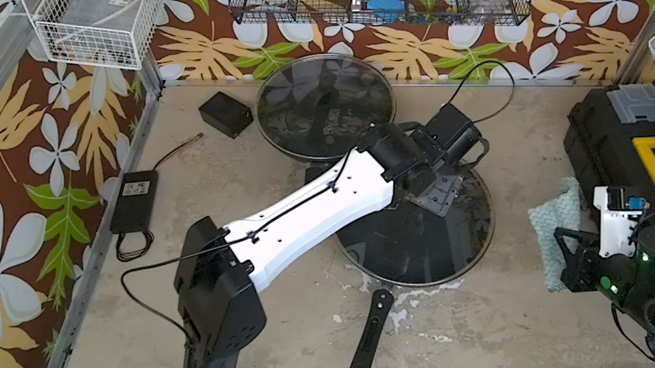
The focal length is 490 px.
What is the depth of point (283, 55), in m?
1.20
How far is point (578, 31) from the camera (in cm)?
115.4
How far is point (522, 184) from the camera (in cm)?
105.1
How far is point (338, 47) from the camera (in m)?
1.19
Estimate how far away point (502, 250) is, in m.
0.95
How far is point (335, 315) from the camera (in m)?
0.87
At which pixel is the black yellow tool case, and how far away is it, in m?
(640, 140), 0.903 m
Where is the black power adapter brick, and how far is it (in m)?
(134, 207), 0.989 m
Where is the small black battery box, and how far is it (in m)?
(230, 117), 1.109 m
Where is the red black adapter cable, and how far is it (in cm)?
(123, 258), 92.7 cm
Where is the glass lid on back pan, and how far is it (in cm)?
(312, 106), 95.4 cm
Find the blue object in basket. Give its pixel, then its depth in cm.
(385, 7), 96.0 cm
